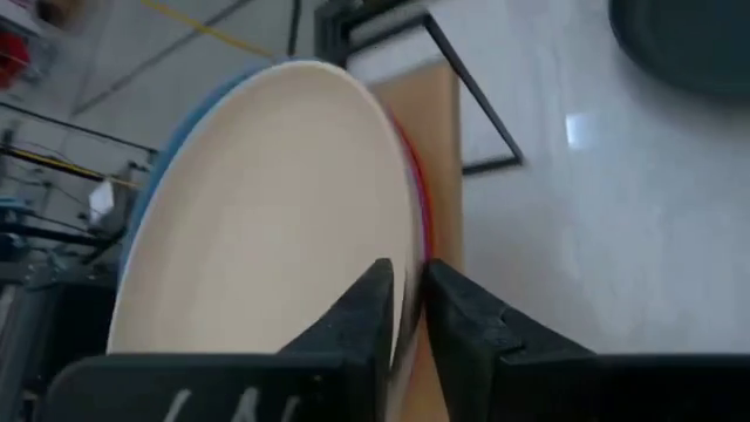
Looking down the gripper's axis, how far ahead of the tips is the beige plate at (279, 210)?
Answer:
I'd say 72 millimeters.
Exercise: find the lateral displacement from the fingertips to the beige plate.
Answer:
It comes to 57 millimeters left.
